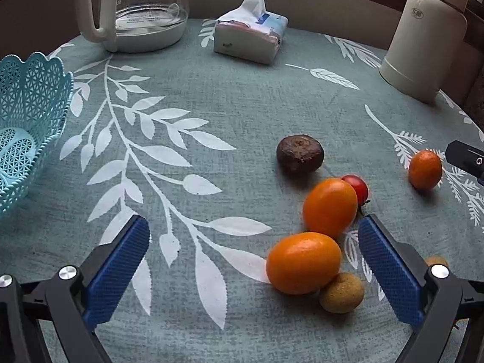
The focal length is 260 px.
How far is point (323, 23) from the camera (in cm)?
58.4
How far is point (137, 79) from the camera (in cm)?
28.4
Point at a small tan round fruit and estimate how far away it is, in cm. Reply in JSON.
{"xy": [344, 292], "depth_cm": 12.5}
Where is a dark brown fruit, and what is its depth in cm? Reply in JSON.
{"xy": [300, 155], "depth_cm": 20.3}
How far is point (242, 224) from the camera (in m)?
0.174
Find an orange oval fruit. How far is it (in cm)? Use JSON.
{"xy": [302, 263], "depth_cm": 12.7}
